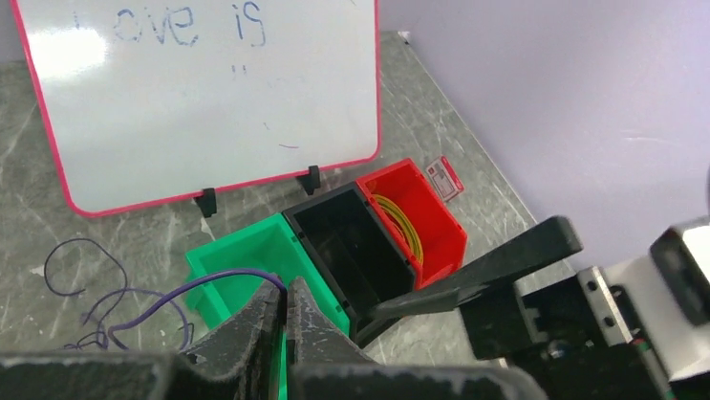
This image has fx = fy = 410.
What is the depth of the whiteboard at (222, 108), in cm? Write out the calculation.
Real size ≈ 41.4 cm
Edges: (41, 108), (378, 108)
Apparent size = 378 - 41 = 337 px
Depth = focal length · real size / apparent size = 410 · 41.4 / 337 = 50.4 cm
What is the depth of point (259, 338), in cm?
8.7
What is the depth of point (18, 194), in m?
0.431
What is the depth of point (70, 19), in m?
0.385
